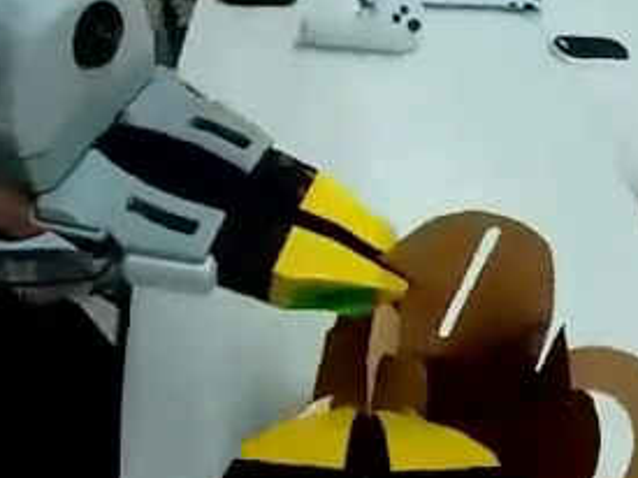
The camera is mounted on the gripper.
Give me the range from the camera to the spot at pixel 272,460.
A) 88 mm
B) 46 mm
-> A)
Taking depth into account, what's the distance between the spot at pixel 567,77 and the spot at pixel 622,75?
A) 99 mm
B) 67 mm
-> A)
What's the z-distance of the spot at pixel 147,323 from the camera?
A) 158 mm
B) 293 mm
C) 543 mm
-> B)
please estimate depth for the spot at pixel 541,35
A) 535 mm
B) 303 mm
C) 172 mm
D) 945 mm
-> A)
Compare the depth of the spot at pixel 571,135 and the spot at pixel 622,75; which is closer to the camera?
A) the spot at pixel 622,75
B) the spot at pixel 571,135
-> B)
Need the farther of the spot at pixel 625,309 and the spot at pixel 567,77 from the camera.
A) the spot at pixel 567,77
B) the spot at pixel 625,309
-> A)
